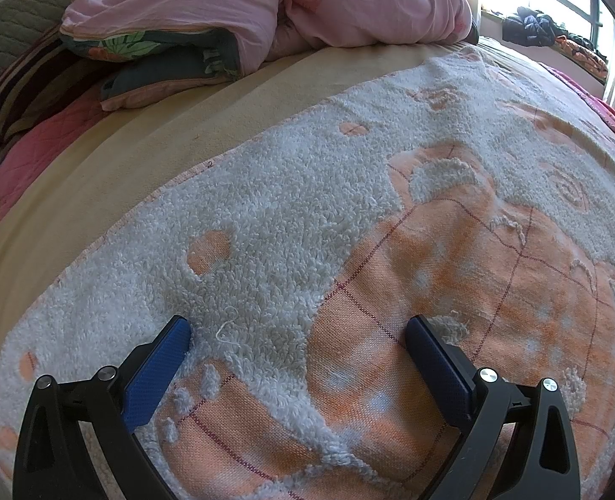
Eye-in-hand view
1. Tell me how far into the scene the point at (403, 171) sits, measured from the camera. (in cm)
about 14.4 cm
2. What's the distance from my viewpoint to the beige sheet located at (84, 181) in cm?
about 16.3 cm
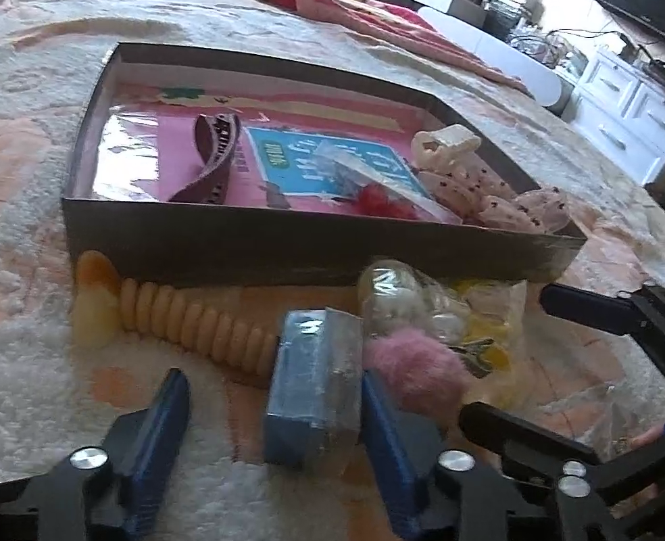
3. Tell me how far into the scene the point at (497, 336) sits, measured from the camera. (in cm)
about 17.0 cm
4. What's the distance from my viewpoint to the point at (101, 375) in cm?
about 11.0 cm
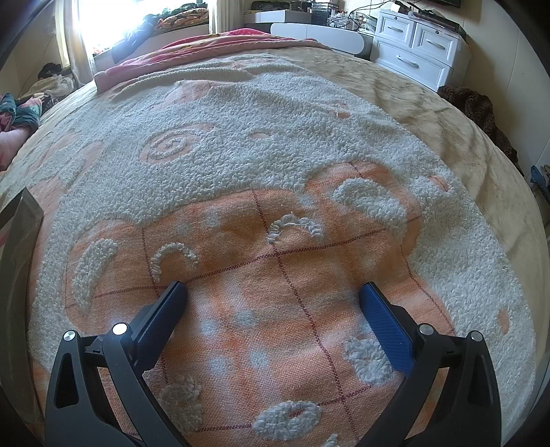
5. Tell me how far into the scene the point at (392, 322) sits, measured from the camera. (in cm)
about 6.7 cm
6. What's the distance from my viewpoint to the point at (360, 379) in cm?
about 6.7 cm
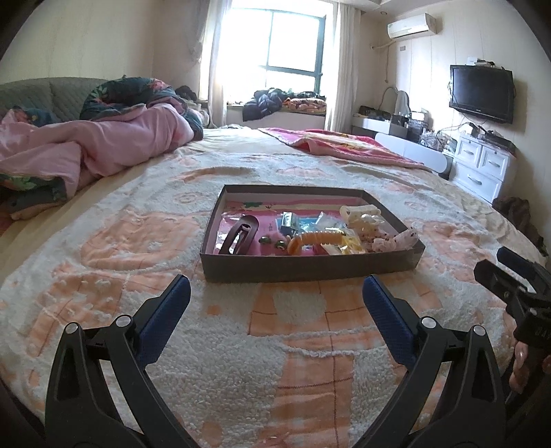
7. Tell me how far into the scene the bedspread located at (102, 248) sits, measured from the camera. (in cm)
about 25.2 cm
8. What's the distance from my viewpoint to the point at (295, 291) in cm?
about 22.4 cm
